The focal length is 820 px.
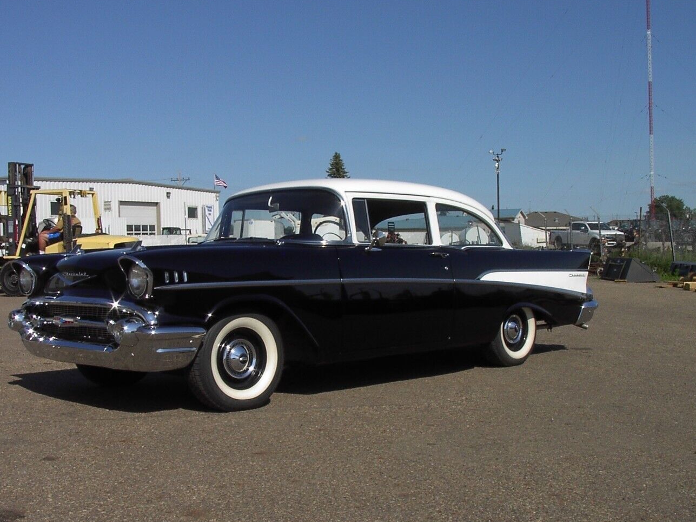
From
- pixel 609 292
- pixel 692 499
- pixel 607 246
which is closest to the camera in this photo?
pixel 692 499

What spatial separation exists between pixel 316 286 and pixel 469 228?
2.21 m

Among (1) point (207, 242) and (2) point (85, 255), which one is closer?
(2) point (85, 255)

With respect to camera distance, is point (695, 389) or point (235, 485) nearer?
point (235, 485)

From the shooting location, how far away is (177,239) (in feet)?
36.0

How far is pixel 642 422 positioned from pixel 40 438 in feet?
12.3

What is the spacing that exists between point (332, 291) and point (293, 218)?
821 millimetres

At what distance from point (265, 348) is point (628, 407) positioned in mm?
2580

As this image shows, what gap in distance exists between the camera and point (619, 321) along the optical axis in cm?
1162

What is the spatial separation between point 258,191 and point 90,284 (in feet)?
6.12

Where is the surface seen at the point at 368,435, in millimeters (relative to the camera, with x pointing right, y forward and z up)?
(123, 4909, -1043)

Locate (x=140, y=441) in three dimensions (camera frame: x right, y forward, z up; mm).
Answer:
(-1191, 4658, -1033)

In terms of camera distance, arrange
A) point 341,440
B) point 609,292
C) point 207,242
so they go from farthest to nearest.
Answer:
point 609,292
point 207,242
point 341,440

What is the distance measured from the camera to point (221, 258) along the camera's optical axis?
5.34 m

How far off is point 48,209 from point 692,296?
80.4ft

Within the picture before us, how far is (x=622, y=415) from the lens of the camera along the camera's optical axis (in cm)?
557

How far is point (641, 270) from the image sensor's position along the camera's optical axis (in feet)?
68.7

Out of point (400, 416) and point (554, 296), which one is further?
point (554, 296)

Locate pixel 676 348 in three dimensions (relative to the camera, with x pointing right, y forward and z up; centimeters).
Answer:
(351, 889, -93)

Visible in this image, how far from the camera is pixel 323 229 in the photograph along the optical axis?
6291 millimetres

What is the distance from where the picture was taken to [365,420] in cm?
529

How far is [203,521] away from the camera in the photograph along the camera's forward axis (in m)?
3.41

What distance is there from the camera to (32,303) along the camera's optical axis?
18.7 ft
